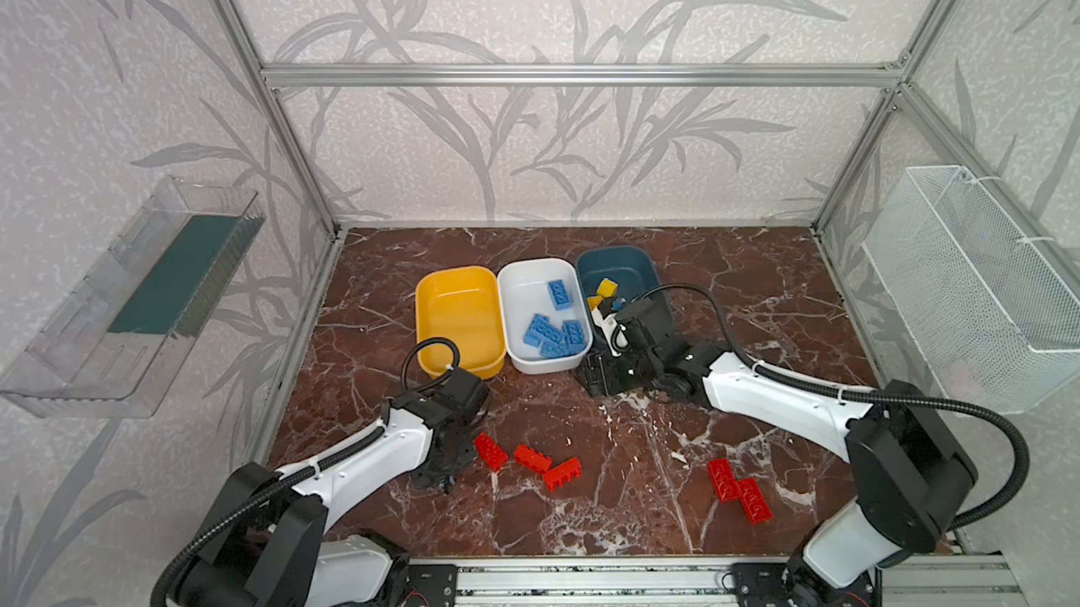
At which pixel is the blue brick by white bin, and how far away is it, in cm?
(573, 330), 100.9 cm
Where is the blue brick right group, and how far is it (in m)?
(559, 292), 1.074 m
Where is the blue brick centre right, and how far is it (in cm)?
(541, 329), 99.2 cm
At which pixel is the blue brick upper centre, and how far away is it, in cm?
(548, 349), 100.4 cm
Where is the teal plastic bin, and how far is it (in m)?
(634, 269), 1.125 m
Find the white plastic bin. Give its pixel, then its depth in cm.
(524, 292), 109.4 cm
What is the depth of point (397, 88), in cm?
100.5
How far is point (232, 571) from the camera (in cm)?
42.7
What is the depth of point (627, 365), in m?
0.762
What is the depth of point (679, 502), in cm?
83.4
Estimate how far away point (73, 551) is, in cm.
61.4
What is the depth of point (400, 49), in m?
0.941
